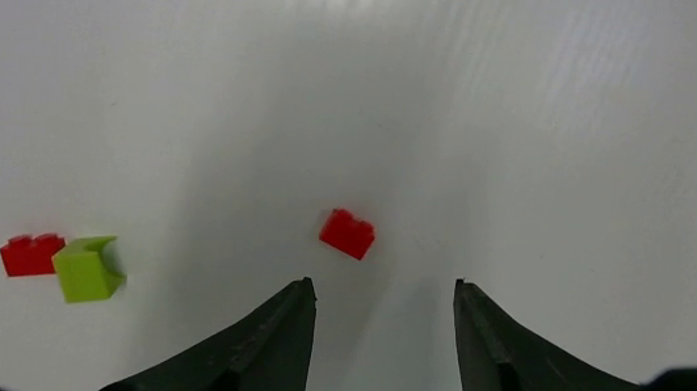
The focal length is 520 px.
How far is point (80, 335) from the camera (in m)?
0.18
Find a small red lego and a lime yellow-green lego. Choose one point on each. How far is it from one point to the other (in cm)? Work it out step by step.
Small red lego: at (345, 232), depth ≈ 17.2 cm
Lime yellow-green lego: at (87, 281), depth ≈ 15.6 cm
Offset across the image ≈ 7.9 cm
Depth offset = 17.2 - 15.6 = 1.6 cm
Distance = sqrt(offset across the image^2 + depth offset^2) = sqrt(7.9^2 + 1.6^2) = 8.1 cm
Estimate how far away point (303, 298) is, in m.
0.14
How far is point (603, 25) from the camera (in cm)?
16.3
